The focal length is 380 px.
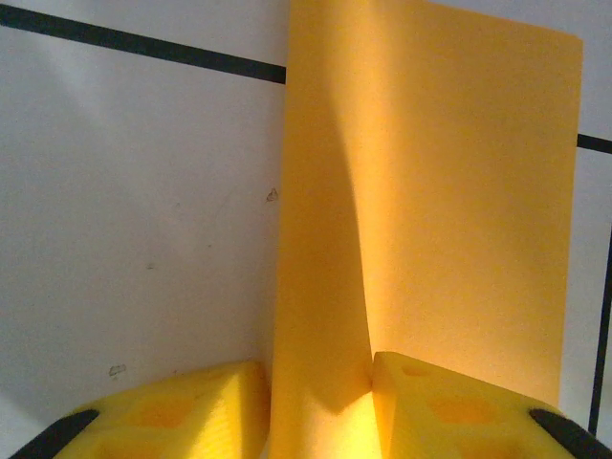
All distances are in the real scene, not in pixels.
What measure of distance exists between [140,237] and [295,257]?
3.1 cm

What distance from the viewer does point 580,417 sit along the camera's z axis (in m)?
0.108

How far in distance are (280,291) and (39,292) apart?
45 millimetres

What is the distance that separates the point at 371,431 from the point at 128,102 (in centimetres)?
8.9

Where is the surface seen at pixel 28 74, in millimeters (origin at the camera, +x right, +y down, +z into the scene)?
(-49, -28, 67)

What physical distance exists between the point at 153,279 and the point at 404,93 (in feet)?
0.225

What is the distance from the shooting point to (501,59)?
9.4 centimetres

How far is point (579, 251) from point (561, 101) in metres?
0.042

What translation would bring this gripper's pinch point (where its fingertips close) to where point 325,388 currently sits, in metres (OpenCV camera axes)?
(0.003, 0.000, -0.012)

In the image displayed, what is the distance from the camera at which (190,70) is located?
0.243 feet

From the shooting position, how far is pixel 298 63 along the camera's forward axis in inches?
3.11

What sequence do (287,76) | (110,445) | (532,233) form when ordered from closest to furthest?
(110,445), (287,76), (532,233)

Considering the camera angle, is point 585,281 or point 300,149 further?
point 585,281

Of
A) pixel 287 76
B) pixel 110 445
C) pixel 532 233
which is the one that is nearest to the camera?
pixel 110 445

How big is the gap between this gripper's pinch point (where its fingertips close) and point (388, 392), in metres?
0.023

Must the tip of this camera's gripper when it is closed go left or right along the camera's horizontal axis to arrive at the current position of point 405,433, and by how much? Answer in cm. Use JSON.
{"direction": "right", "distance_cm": 1.7}

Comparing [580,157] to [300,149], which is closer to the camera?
[300,149]

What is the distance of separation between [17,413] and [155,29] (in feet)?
0.252

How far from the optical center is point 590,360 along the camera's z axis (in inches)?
4.27

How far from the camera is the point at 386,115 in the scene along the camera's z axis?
3.37 inches

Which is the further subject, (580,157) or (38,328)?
(580,157)

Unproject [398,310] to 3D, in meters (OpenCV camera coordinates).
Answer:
(0.022, 0.019, 0.090)

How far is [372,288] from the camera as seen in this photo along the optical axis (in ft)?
0.284

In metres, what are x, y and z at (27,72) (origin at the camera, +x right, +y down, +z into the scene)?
(-0.049, -0.028, 0.067)

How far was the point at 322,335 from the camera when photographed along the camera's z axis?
8.2cm

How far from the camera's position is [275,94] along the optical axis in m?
0.079
